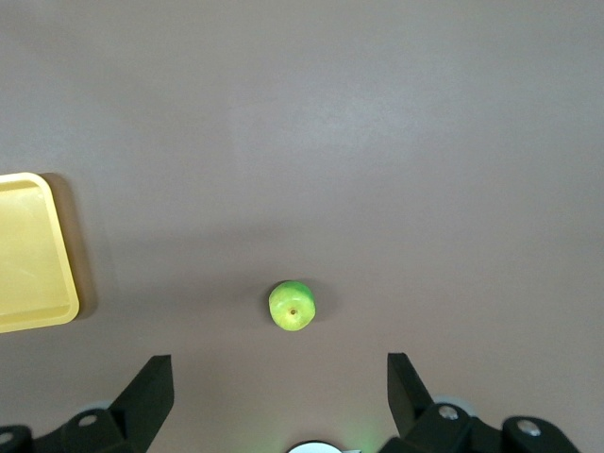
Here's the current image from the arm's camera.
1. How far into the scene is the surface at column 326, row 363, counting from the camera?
68.9 centimeters
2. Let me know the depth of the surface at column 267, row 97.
60.7 centimeters
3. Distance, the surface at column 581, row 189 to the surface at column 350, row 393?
56.3 centimeters
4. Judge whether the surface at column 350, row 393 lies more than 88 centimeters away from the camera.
Nope
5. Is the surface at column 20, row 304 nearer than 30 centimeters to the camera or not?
Nope
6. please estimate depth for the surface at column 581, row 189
64.4 centimeters
